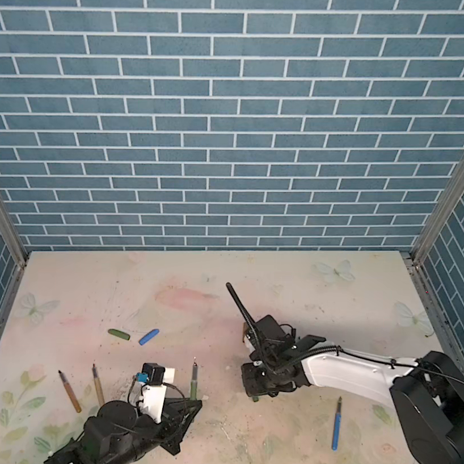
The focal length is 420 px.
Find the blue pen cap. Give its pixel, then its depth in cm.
(151, 334), 105.1 cm
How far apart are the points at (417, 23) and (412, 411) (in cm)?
74.9
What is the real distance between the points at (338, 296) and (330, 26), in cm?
64.0
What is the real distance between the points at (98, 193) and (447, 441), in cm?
94.4
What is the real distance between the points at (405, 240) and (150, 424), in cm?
96.2
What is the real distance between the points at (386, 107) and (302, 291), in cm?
49.1
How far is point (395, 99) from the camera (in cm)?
92.3
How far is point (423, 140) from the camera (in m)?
0.998
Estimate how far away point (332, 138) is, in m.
0.989
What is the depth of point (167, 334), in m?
1.055
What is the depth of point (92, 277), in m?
1.198
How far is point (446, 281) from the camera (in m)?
1.147
